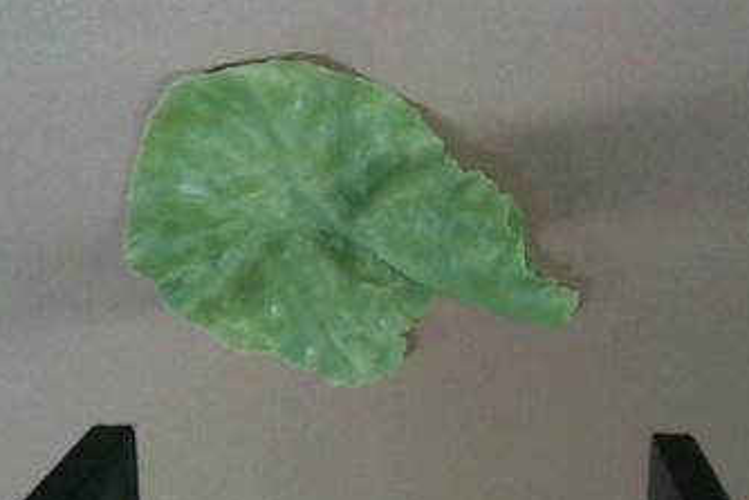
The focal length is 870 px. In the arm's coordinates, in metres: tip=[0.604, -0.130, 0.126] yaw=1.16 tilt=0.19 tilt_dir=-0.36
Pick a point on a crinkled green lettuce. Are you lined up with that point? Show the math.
Crinkled green lettuce: at (303, 214)
Where the gripper would land: (411, 246)
Gap right in the image ≈ -0.034 m
Gap up in the image ≈ 0.008 m
Image right, in the arm's axes = (cos(yaw), sin(yaw)) = (cos(1.16), sin(1.16)) = (0.399, 0.917)
Image up, in the arm's axes = (-sin(yaw), cos(yaw)) = (-0.917, 0.399)
Move = gap right × image right + gap up × image up = -0.034 × (0.399, 0.917) + 0.008 × (-0.917, 0.399) = (-0.021, -0.028) m
New position = tip + move = (0.604, -0.130) + (-0.021, -0.028) = (0.583, -0.158) m
Distance to move = √((-0.021)² + (-0.028)²) = 0.035 m
Lined up (within 0.02 m)? 0.035 ≥ 0.02, so no
